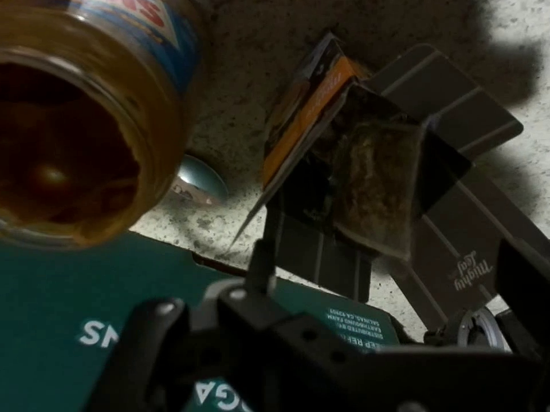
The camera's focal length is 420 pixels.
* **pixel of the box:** (302, 143)
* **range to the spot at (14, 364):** 275 millimeters
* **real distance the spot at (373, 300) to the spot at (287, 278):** 102 millimeters
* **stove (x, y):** no stove in view
